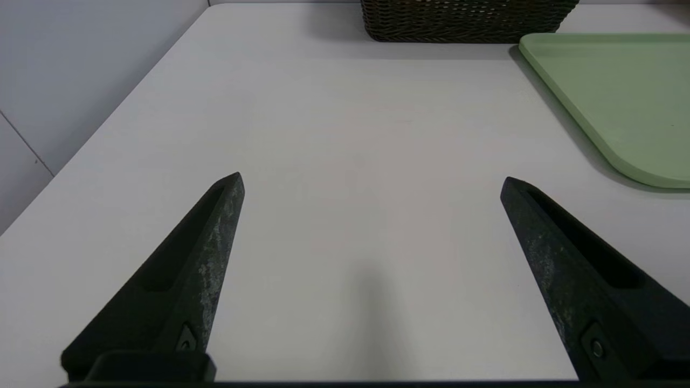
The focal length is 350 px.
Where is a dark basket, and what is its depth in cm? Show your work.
Location: (401, 20)
Endpoints: (364, 21), (560, 21)
Size in the image = 560 - 364 = 196 px
Actual size ≈ 23.2 cm
Distance from the camera = focal length × actual size / size in the image = 350 × 23.2 / 196 = 41.4 cm
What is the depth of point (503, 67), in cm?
38.7
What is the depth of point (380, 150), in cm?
28.1
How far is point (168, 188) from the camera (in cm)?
25.2
